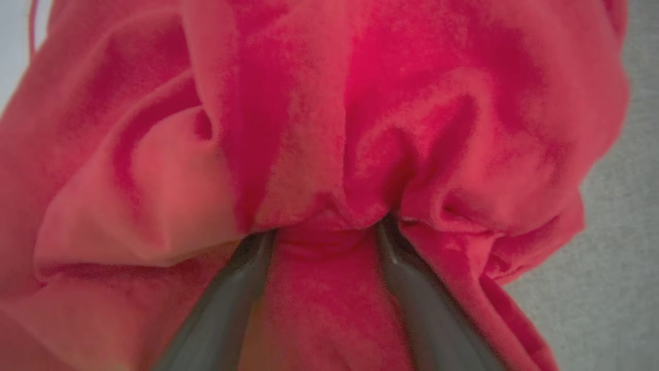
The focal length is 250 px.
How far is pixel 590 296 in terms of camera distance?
0.283 feet

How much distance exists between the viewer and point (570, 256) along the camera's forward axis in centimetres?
8.5

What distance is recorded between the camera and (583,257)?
8.5 centimetres

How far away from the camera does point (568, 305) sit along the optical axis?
0.282 ft

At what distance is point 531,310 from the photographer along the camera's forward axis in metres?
0.086

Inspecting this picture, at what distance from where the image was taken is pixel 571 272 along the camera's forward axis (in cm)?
8.5

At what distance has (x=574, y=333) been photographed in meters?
0.087

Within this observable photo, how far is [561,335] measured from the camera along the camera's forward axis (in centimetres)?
8.7

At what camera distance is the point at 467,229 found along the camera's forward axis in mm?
77
